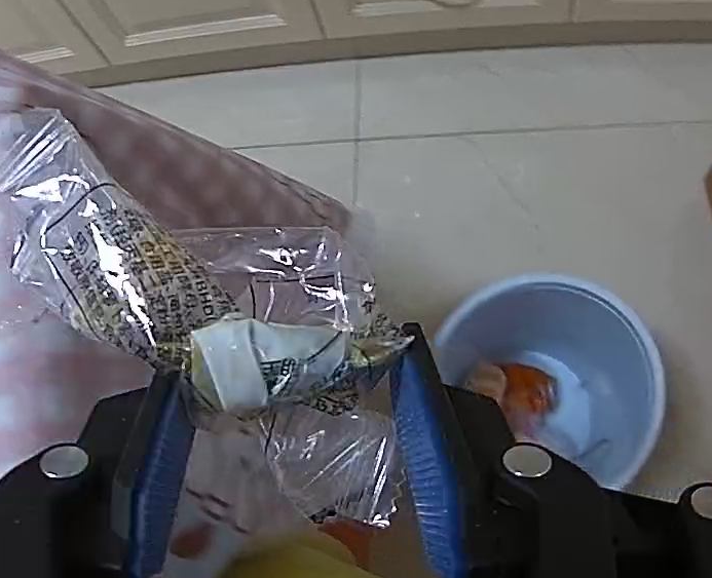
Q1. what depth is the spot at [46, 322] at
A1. As far as I can tell, the spot at [46, 322] is 0.199 m from the camera.

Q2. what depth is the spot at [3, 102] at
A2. As far as I can tell, the spot at [3, 102] is 0.237 m from the camera.

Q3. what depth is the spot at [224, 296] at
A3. As far as I can tell, the spot at [224, 296] is 0.107 m from the camera.

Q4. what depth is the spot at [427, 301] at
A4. As far as I can tell, the spot at [427, 301] is 0.920 m from the camera.

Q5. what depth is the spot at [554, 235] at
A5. As far as I can tell, the spot at [554, 235] is 0.913 m from the camera.

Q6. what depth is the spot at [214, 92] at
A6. As far as I can tell, the spot at [214, 92] is 1.096 m from the camera.

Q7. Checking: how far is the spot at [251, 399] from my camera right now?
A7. From the lens, the spot at [251, 399] is about 0.101 m away.

